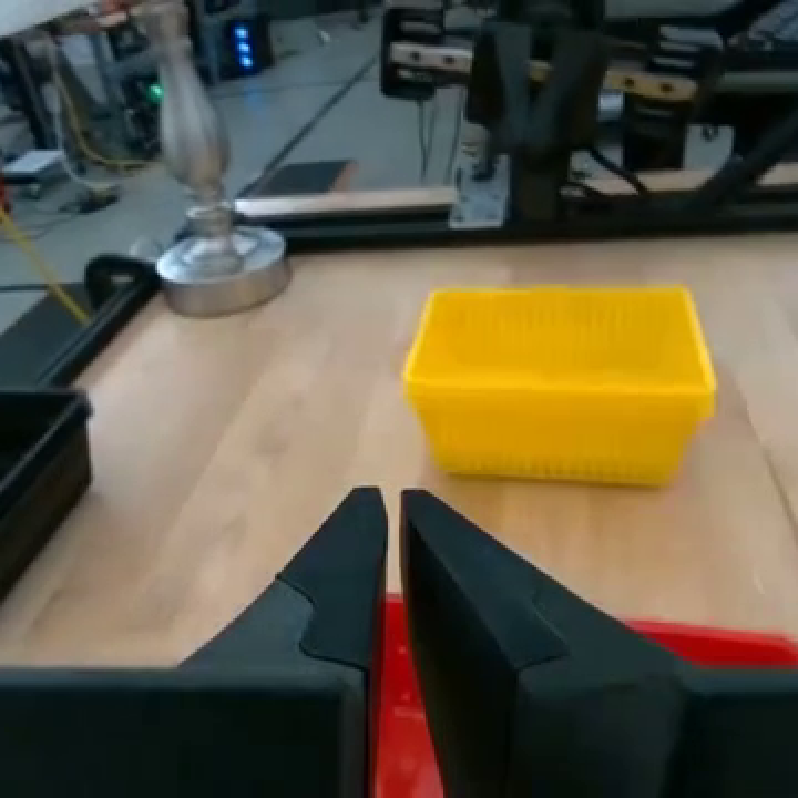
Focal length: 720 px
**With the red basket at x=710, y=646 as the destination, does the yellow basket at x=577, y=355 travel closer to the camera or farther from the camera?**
closer

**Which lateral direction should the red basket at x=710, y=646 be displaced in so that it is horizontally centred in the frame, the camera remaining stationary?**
left

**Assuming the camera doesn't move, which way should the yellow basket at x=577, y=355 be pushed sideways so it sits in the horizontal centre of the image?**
left

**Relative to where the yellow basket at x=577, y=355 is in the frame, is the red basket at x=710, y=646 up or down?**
down

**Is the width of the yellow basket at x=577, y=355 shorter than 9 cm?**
no

